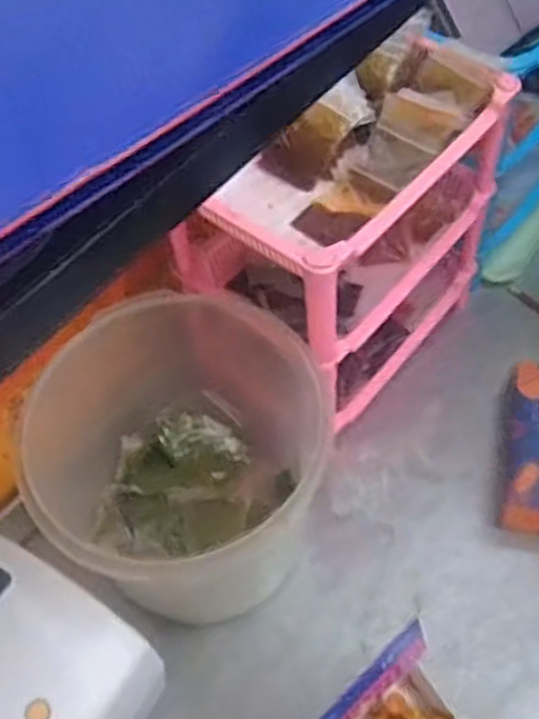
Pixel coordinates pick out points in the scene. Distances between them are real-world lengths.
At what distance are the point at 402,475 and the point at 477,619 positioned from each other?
162 millimetres

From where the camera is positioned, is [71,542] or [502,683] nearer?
[71,542]

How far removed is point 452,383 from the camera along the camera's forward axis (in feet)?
3.083

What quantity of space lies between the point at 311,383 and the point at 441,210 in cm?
29.3

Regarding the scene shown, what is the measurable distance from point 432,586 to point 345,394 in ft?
0.722

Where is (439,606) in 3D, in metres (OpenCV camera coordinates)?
(0.167, 0.240, 0.806)

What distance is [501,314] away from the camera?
101.0 centimetres

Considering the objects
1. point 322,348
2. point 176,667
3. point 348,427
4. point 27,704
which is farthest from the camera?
point 348,427

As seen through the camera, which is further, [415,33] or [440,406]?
[440,406]

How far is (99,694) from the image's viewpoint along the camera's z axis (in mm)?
663

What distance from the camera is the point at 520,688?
0.761 m

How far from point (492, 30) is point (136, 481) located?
60.1 centimetres

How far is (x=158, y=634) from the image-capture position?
81.6 centimetres

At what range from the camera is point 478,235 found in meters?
0.953

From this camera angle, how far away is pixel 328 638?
808 mm

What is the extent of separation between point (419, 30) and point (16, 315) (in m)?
0.741

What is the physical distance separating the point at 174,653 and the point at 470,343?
1.568 feet

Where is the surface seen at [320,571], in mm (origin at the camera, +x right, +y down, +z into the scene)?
(52, 210, 831)

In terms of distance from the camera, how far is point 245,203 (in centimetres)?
72.8

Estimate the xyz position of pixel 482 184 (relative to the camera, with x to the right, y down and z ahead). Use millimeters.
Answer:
(223, -182, 821)

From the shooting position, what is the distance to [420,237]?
0.856 metres

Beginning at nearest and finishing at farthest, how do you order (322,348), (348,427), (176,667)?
(322,348) → (176,667) → (348,427)

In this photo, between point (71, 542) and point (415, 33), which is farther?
point (415, 33)
